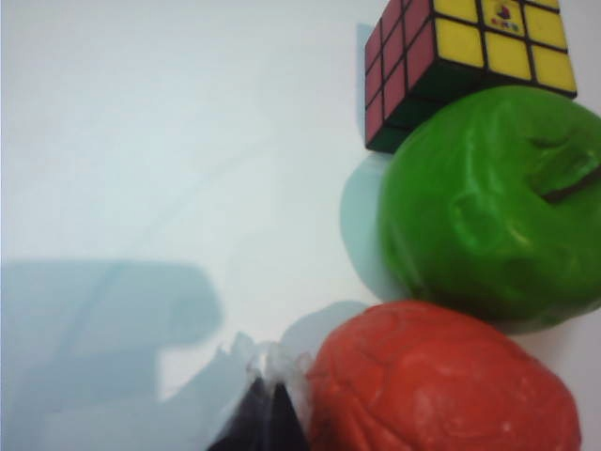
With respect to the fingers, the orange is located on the right.
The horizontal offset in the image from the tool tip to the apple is 57 mm to the right.
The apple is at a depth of 112 mm.
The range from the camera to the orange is 90 mm.
